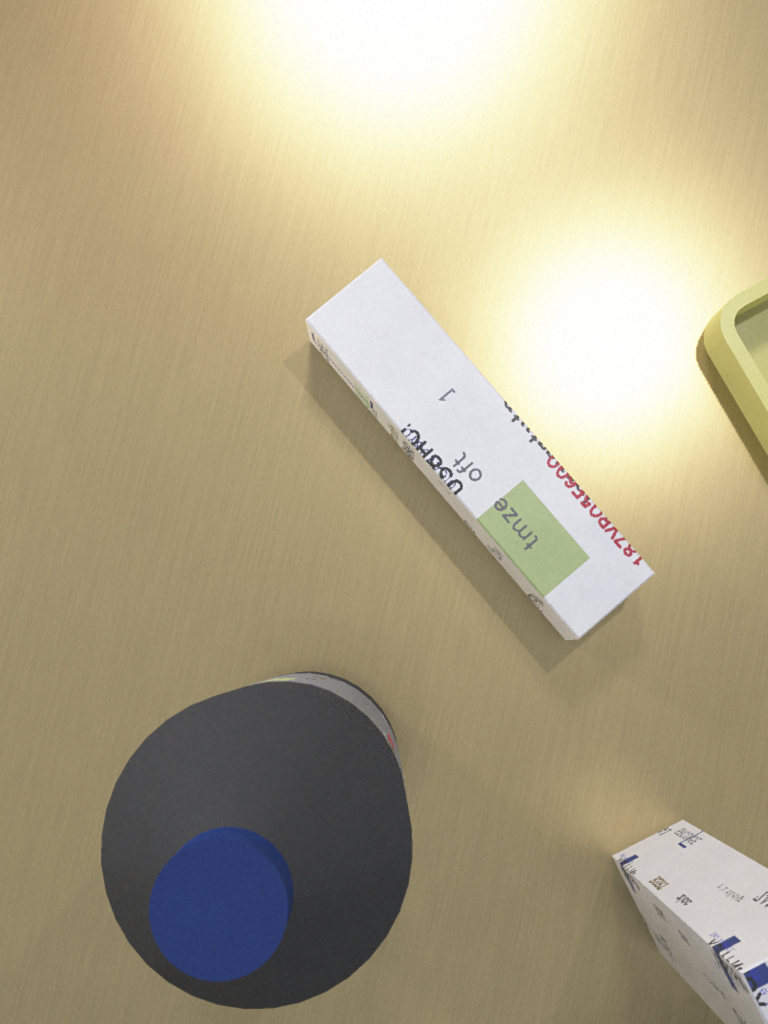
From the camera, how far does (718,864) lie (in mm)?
468

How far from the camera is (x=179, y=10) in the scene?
604 mm

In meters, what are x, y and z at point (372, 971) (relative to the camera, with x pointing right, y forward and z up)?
(-0.005, 0.551, -0.216)

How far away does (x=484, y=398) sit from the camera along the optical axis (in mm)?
541

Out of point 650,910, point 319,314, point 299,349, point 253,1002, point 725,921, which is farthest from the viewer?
point 299,349

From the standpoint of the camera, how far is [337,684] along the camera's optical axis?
0.479m

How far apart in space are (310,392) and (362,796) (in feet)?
0.990

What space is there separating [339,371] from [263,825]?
12.90 inches

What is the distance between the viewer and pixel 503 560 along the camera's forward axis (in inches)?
21.82

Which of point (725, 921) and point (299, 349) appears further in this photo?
point (299, 349)

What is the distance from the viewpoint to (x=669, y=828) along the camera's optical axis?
55.4cm

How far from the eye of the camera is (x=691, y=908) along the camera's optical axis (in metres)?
0.433

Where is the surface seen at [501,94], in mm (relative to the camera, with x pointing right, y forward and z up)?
(60, 600, 214)

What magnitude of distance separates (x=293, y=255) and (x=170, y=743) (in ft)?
1.084

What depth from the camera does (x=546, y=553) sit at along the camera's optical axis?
1.749ft

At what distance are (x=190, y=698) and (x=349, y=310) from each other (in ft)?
0.657

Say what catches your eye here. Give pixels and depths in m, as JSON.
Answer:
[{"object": "box", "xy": [477, 451], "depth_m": 0.538}]

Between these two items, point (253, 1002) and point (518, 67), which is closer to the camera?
point (253, 1002)
